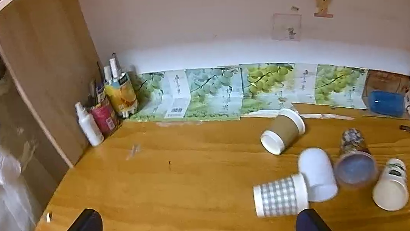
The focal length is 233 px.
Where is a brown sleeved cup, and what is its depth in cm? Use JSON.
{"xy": [282, 131], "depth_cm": 44.8}
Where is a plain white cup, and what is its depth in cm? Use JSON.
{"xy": [319, 173], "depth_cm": 35.6}
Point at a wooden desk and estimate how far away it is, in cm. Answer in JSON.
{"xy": [180, 225], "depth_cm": 40.1}
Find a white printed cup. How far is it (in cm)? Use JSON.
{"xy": [392, 185], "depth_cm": 29.3}
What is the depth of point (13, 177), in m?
0.444
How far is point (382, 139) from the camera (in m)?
0.434
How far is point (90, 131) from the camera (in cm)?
59.2
